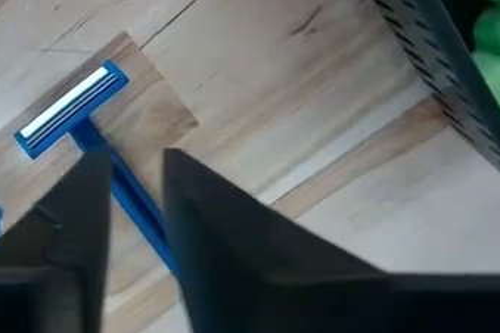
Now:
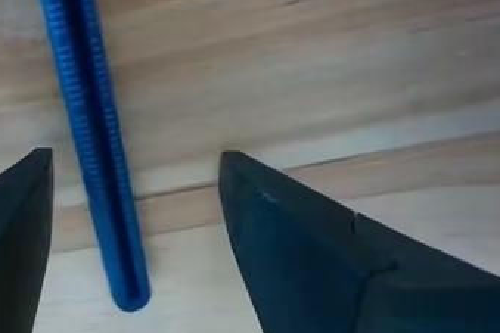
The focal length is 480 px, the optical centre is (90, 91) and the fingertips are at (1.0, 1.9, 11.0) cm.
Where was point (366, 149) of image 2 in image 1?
[308, 175]
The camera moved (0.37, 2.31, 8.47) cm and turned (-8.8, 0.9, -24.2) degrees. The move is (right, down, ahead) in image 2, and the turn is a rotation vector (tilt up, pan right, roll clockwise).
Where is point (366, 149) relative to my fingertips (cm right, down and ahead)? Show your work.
Match in image 1: (308, 175)
Lens distortion: small
Corrected for the turn = (308, 175) rotated by (8.8, -0.9, 24.2) degrees = (257, 179)
Parallax in x = 257 - 366 = -109 px
Pixels from centre = 257 - 90 = 167 px
Depth = (focal length × move right - pixels from centre × move ahead) / parallax = (480 × 0.37 - 167 × 8.47) / (-109) = (177.6 - 1414.49) / (-109) = -1236.89 / (-109) = 11.3 cm
Right of the camera = (x - centre x) × depth / focal length = (366 - 90) × 11.3 / 480 = 6.5 cm
Down from the camera = (y - centre y) × depth / focal length = (149 - 91) × 11.3 / 480 = 1.4 cm
Offset = (right, down, depth) - fingertips = (6.5, 1.4, 11.3) - (1.0, 1.9, 11.0) = (5.5, -0.5, 0.3) cm
Between the fingers? no
